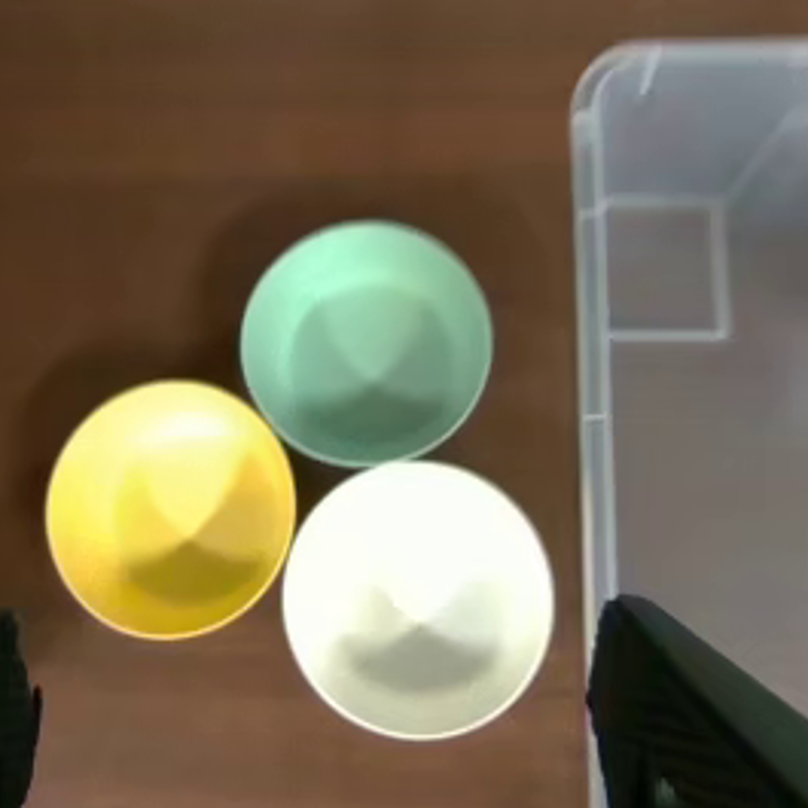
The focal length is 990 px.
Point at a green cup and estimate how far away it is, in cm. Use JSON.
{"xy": [364, 336], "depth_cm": 52.4}
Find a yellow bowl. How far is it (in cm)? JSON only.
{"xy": [175, 471], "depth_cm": 51.4}
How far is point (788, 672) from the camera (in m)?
0.453
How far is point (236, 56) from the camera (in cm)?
58.3
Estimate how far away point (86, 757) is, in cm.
48.4
